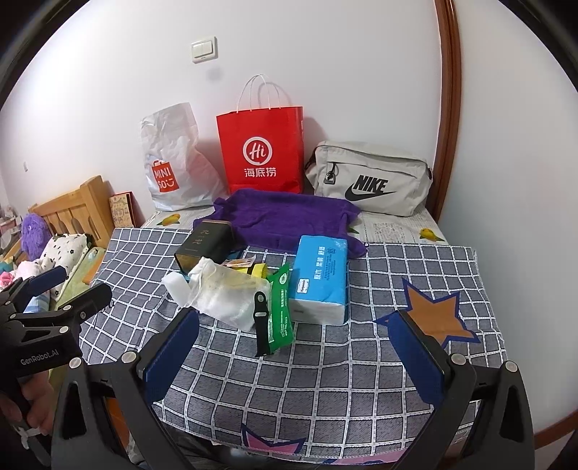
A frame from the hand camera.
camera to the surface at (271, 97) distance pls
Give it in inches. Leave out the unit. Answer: 23.1
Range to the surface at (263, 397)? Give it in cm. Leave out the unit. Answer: 23.7
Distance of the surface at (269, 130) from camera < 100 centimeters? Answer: Yes
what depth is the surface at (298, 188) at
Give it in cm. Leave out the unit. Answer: 63.7
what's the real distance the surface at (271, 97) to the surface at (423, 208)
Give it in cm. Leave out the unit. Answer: 60.3
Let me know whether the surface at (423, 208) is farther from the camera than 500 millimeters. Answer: Yes
